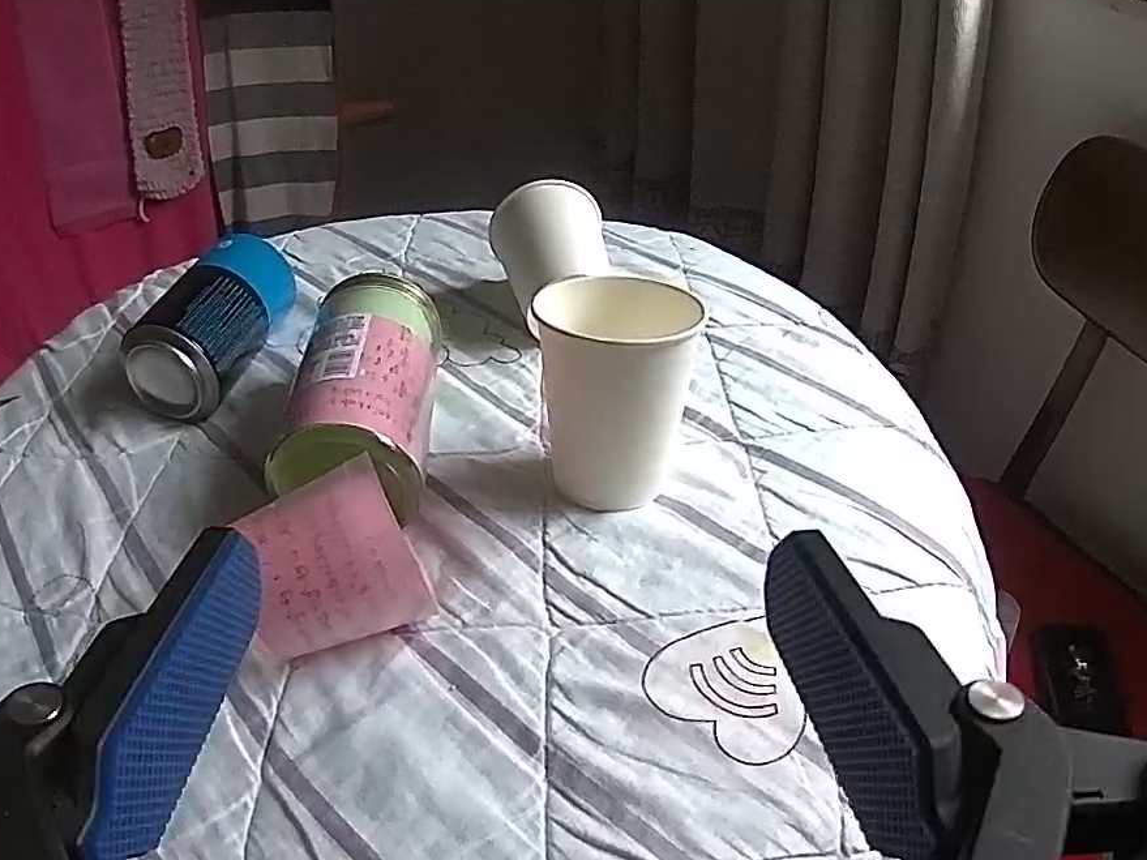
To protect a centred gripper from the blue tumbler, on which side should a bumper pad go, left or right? left
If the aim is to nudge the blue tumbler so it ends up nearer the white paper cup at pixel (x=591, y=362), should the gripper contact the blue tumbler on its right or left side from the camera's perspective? left
